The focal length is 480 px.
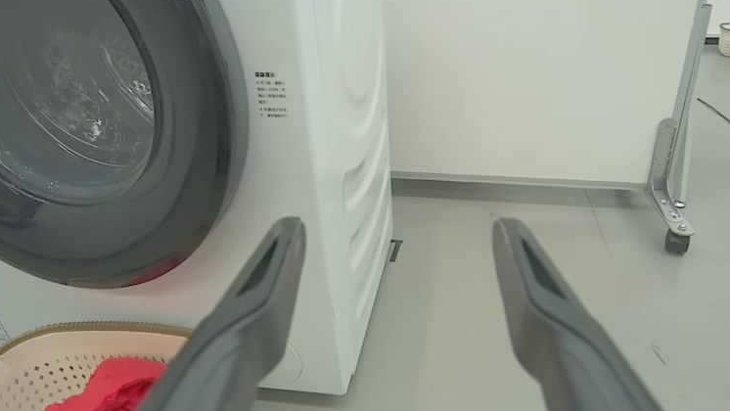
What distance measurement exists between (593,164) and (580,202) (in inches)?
5.74

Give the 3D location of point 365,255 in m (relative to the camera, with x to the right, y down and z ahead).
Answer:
(0.001, 0.074, 0.704)

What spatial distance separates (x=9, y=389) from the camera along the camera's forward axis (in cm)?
56.6

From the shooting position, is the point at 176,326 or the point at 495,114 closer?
the point at 176,326

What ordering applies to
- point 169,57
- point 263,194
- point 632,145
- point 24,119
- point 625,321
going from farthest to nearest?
1. point 632,145
2. point 625,321
3. point 24,119
4. point 263,194
5. point 169,57

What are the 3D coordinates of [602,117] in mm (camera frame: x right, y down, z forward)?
(456, -169, 913)

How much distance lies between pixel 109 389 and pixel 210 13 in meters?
0.393

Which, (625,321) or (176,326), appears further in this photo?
(625,321)

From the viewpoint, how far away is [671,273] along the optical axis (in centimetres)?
81.1

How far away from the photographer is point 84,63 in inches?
19.91

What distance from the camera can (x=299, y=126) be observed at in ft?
1.490

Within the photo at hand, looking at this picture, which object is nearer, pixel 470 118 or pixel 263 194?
pixel 263 194

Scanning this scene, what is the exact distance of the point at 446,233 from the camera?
100.3cm

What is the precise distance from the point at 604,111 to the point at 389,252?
494 millimetres

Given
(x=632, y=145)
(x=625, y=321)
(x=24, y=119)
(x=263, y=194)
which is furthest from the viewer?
(x=632, y=145)

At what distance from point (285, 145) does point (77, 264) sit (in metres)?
0.283

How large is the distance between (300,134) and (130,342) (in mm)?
350

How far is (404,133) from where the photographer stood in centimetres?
103.0

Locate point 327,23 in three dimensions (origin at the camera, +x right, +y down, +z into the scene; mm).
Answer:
(-38, -183, 493)

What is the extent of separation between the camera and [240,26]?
42.3 cm

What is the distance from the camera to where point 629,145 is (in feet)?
3.025

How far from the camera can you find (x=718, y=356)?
63.9cm

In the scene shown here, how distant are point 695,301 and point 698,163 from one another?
24.97 inches
